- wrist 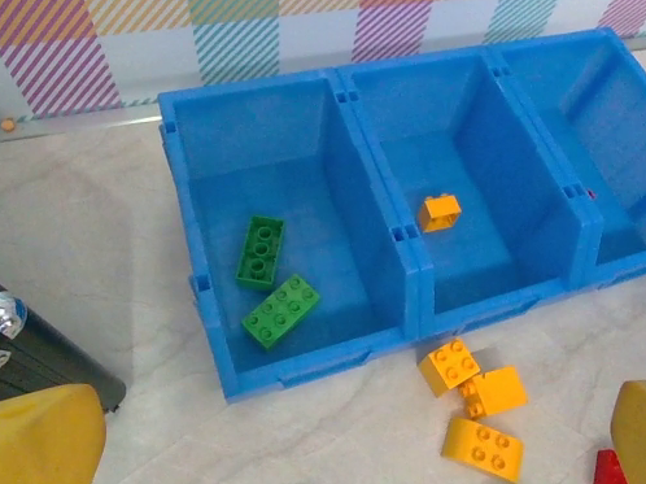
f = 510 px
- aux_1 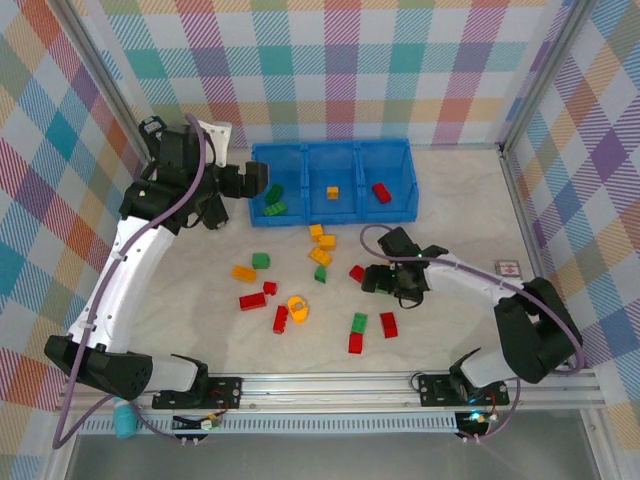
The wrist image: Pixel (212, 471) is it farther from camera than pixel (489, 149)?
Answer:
No.
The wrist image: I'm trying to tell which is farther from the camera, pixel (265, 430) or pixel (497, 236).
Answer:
I'd go with pixel (497, 236).
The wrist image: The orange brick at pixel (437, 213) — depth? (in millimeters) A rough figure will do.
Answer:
Roughly 477 mm.
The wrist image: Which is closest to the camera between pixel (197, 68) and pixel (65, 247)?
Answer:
Pixel (65, 247) is nearer.
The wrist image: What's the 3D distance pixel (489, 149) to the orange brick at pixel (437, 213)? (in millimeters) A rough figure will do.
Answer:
My estimate is 85 mm.
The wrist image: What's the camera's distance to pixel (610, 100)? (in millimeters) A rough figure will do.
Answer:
I'd say 517 mm.
